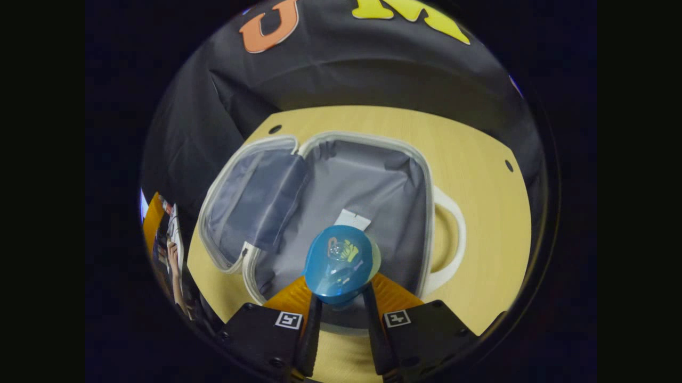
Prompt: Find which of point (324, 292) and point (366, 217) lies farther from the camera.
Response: point (366, 217)

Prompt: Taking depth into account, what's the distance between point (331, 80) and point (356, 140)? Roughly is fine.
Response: about 0.38 m

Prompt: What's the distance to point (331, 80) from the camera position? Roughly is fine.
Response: about 0.45 m

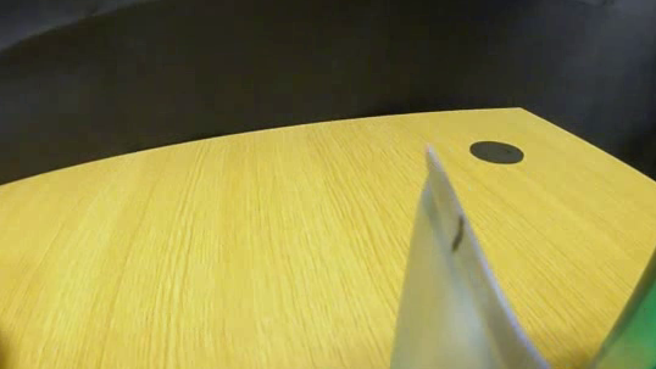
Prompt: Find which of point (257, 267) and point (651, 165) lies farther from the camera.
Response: point (651, 165)

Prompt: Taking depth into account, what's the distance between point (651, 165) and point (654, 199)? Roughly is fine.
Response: about 0.38 m

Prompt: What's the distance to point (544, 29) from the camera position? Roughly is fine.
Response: about 0.41 m

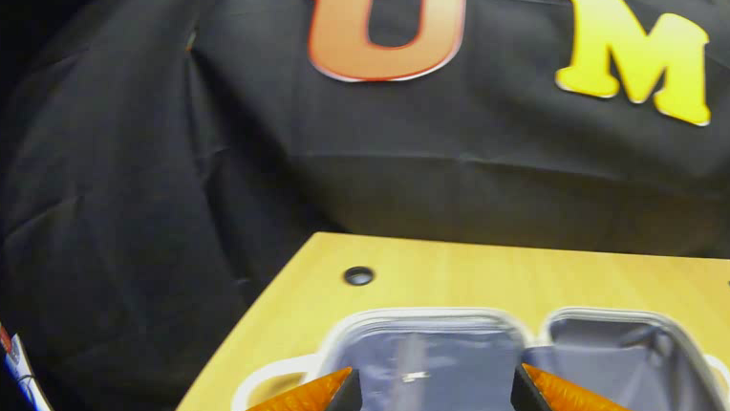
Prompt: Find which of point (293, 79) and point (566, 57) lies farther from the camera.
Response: point (293, 79)

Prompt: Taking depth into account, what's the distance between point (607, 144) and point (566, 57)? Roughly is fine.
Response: about 0.19 m

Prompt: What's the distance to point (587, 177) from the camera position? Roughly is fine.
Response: about 0.44 m

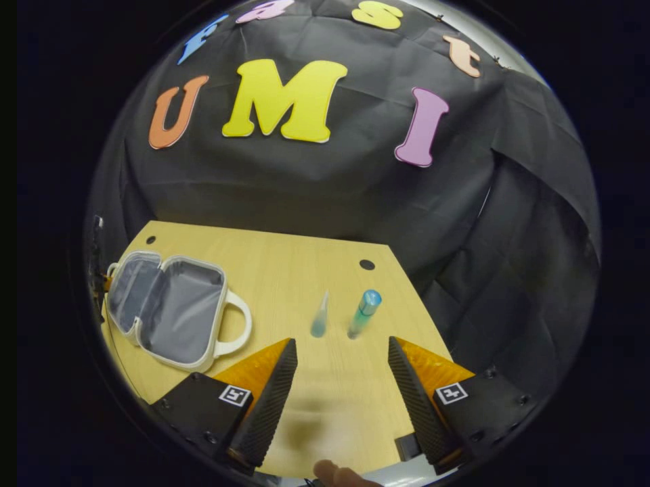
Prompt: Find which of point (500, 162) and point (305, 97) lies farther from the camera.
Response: point (500, 162)

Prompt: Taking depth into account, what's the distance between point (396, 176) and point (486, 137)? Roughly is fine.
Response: about 0.51 m

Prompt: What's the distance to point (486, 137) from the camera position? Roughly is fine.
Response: about 0.60 m

